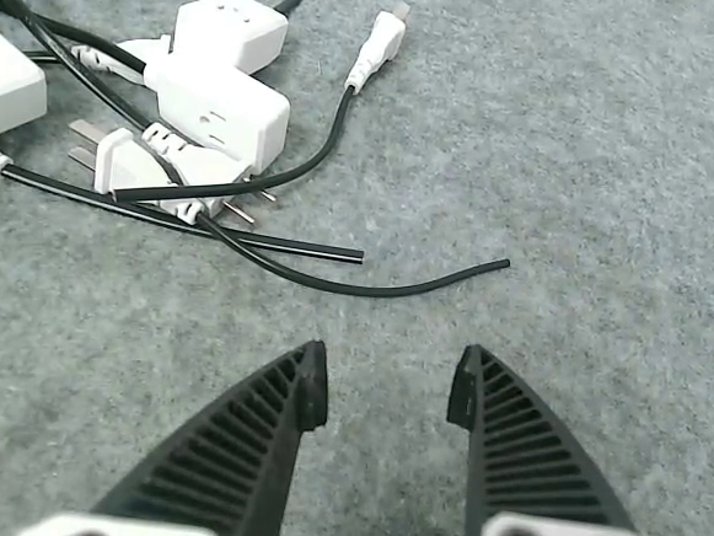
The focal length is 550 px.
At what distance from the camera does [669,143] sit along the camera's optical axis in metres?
0.268

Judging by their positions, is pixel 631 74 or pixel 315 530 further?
pixel 631 74

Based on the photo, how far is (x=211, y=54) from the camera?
217 mm

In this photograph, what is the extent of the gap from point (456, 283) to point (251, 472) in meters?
0.131

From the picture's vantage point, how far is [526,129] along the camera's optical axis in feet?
0.842

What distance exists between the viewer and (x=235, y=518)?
0.082 meters

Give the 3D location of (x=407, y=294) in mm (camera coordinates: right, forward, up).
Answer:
(18, 200, -10)

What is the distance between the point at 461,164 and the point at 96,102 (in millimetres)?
149

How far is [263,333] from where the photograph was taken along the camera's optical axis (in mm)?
186

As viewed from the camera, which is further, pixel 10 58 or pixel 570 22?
pixel 570 22

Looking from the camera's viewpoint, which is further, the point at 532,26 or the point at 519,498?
the point at 532,26

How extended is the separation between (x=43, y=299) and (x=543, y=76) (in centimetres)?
24.3

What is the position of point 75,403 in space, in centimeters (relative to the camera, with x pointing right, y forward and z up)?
(-8.3, 16.7, -4.0)

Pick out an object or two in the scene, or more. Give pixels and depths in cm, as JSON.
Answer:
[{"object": "socket", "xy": [216, 105], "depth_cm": 20.1}, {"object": "small plug", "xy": [377, 43], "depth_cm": 25.4}]

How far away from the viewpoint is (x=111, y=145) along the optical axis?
197 millimetres

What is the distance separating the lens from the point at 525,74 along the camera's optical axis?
27.8 centimetres

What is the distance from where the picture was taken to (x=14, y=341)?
0.567ft

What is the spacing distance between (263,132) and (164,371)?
0.293 ft
